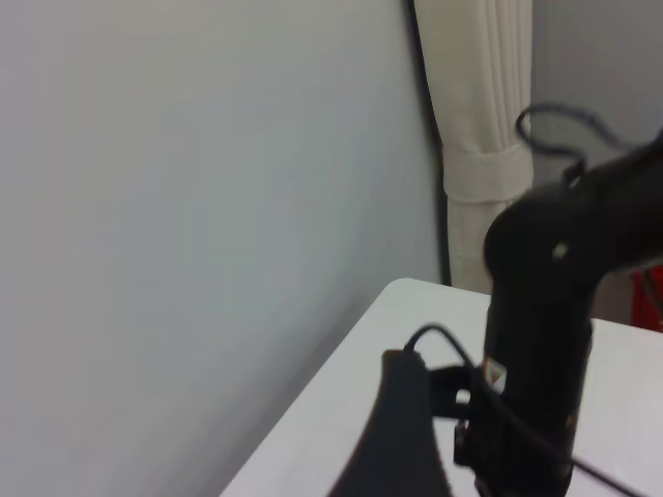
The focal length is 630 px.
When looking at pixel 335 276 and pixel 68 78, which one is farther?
pixel 335 276

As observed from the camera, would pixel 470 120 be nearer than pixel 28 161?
No

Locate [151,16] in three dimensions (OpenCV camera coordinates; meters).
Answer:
(-0.166, -0.214, 0.568)

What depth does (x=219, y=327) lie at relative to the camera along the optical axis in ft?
2.396

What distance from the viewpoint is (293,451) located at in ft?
2.352

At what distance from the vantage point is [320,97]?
78.1 cm

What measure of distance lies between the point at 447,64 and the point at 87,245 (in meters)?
0.573

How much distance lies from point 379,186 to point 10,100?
0.546m

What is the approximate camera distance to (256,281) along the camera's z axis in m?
0.764

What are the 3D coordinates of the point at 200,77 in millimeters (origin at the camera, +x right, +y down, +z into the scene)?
(-135, -177, 627)

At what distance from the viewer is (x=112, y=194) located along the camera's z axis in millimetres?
576

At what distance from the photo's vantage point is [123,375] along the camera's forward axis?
63.5 cm

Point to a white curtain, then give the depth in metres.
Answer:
[477,124], 0.950 metres

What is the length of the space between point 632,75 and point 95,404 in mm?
898

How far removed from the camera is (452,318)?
2.669ft

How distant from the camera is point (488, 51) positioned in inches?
34.50

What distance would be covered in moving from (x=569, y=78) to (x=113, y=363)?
2.715 ft
